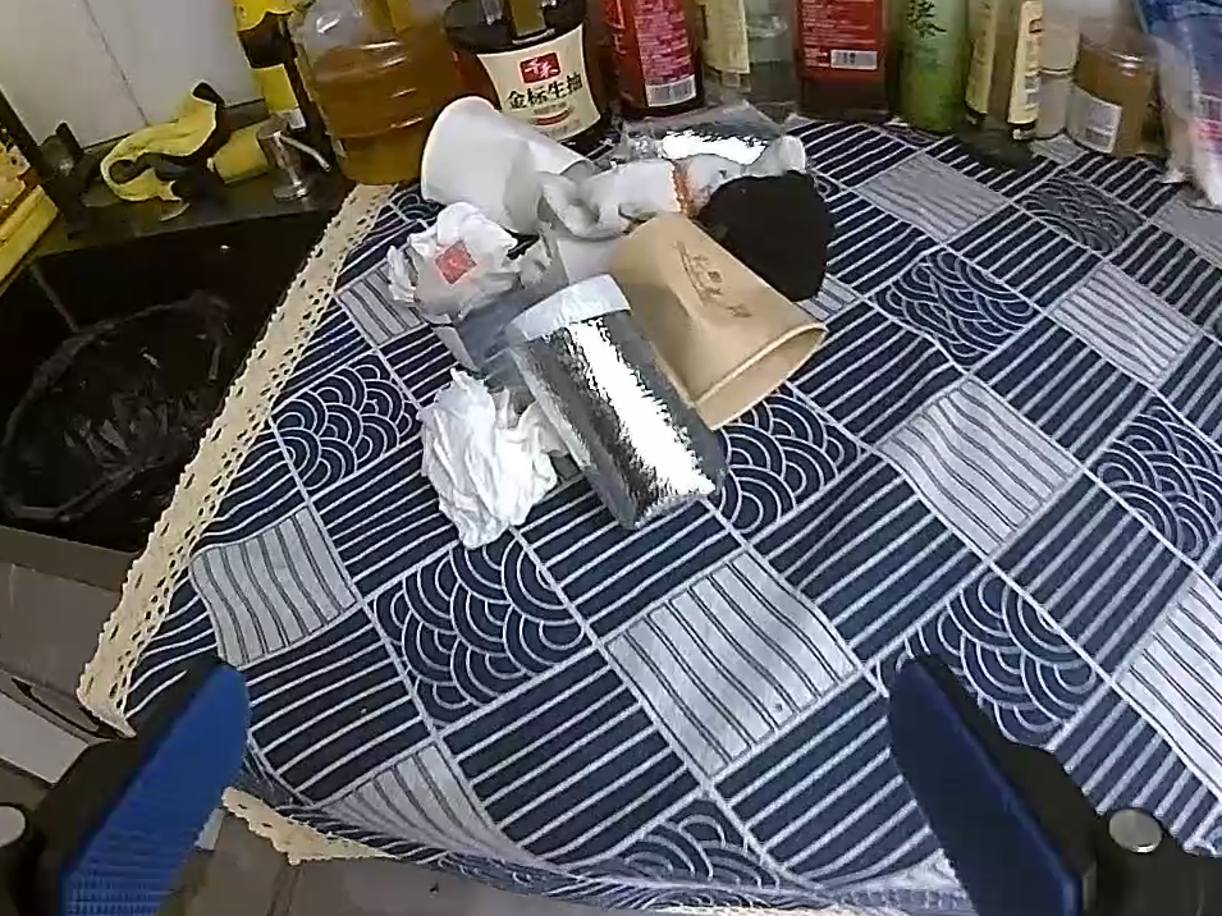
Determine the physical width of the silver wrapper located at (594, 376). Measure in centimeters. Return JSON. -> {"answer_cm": 4.9}
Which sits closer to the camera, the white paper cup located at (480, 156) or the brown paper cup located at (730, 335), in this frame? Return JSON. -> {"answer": "brown paper cup"}
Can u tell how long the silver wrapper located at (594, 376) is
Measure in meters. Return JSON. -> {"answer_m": 0.083}
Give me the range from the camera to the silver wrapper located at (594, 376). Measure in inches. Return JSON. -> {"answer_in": 11.9}
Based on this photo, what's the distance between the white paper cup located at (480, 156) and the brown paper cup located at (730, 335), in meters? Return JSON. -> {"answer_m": 0.219}
